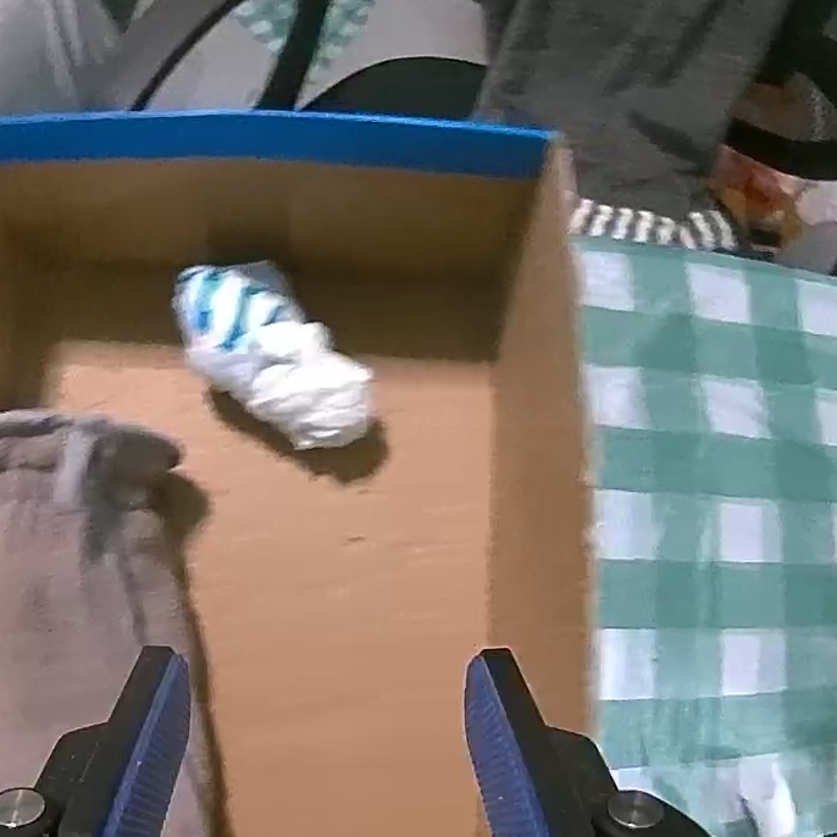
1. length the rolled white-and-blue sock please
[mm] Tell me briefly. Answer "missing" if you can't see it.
close to 91 millimetres
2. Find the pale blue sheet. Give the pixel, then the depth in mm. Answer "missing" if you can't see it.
missing
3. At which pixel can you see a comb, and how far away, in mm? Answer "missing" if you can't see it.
missing
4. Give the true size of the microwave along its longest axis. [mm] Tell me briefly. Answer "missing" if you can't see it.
missing
